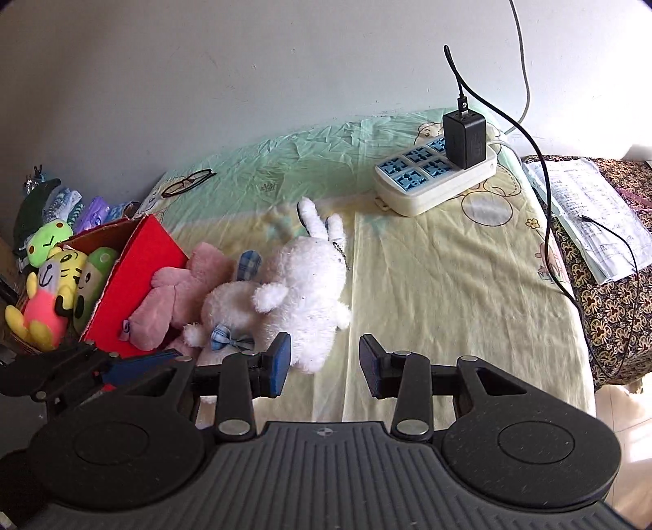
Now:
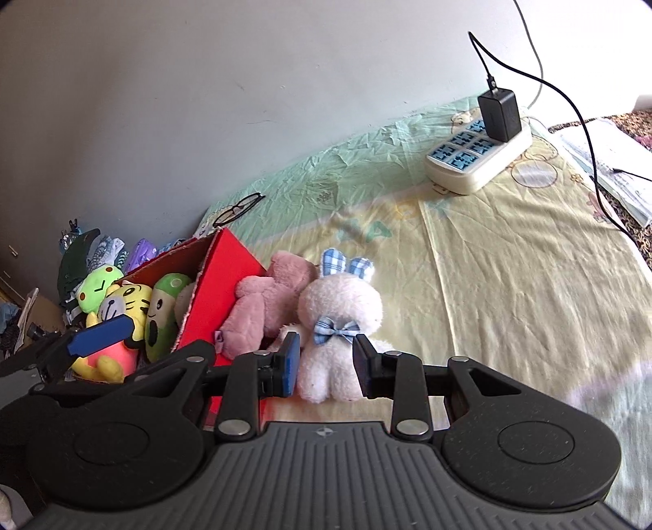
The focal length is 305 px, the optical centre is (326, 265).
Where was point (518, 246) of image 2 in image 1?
[443, 286]
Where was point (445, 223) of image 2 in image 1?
[374, 244]
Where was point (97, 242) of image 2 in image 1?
[55, 193]
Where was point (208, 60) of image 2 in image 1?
[186, 28]
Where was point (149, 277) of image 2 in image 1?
[86, 246]
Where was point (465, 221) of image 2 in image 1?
[396, 247]
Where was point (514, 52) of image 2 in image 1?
[505, 73]
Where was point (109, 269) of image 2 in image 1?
[59, 225]
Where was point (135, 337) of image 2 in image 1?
[65, 306]
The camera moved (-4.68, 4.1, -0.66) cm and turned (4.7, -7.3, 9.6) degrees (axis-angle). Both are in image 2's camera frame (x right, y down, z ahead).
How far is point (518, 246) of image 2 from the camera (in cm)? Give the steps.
Same point in image 1: (443, 286)
Lens distortion: too large to triangulate
Depth by eye ≈ 27.5 cm
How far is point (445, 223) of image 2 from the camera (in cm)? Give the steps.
Same point in image 1: (374, 244)
Lens distortion: too large to triangulate
Depth by eye ≈ 34.7 cm
